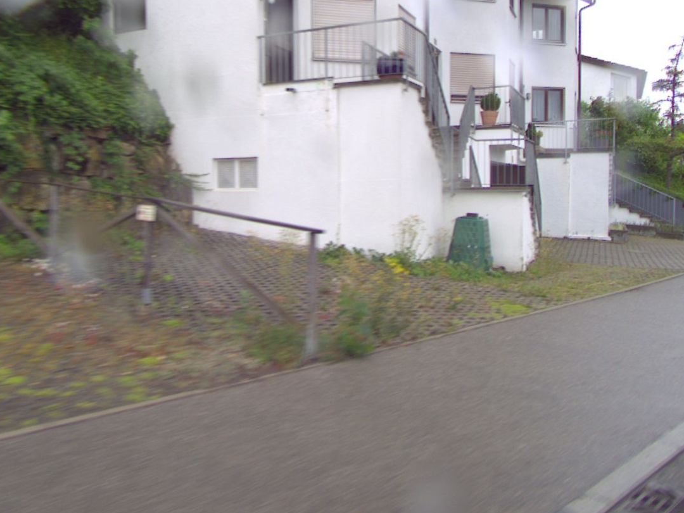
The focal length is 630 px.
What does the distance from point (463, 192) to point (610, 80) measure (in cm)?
2748

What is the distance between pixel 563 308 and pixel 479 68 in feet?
36.6

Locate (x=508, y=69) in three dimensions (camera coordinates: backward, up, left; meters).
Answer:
(-18.25, 5.13, -4.68)

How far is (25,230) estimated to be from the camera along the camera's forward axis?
8450 millimetres

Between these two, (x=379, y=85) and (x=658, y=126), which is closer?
(x=379, y=85)

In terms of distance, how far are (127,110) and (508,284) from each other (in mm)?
6932

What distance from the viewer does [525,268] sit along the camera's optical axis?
12.8 meters

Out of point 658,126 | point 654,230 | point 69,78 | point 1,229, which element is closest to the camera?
point 1,229

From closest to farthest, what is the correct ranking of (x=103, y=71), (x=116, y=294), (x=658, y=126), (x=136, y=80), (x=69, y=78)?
1. (x=116, y=294)
2. (x=69, y=78)
3. (x=103, y=71)
4. (x=136, y=80)
5. (x=658, y=126)

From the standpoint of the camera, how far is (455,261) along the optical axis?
39.1 feet

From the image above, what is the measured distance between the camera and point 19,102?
9.03 meters

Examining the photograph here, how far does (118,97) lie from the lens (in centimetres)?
1052

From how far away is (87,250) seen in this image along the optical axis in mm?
8824

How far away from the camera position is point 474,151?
13930 millimetres

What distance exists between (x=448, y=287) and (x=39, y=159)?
6.46m

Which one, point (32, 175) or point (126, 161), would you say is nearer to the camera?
point (32, 175)

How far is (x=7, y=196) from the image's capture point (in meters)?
8.77

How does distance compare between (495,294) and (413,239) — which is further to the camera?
(413,239)

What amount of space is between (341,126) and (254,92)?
176 cm

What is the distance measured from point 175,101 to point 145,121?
103 cm

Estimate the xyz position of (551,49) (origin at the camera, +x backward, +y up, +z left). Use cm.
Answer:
(-2269, 704, -732)

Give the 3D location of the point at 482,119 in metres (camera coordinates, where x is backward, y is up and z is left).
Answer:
(-18.07, 3.72, -3.91)

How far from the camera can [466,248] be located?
39.8ft
